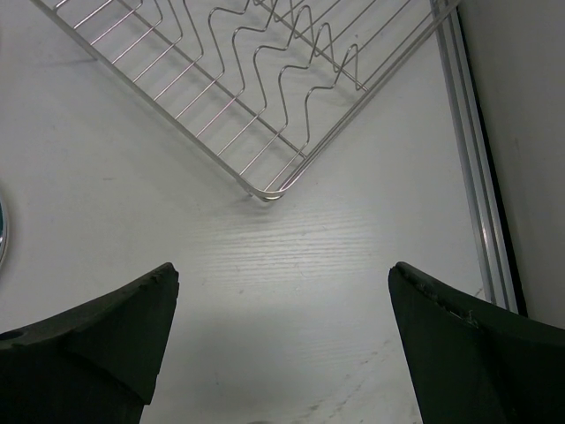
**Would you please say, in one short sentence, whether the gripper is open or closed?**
The gripper is open.

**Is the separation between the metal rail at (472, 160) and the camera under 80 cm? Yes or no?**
yes

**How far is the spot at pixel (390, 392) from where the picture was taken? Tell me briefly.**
Somewhere near 34.1 cm.

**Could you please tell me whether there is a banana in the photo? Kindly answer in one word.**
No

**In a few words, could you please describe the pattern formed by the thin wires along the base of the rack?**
Evenly spaced parallel lines

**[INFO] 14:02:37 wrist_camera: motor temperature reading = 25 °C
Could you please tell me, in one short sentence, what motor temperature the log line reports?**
The log line reports a motor temperature of 25 °C.

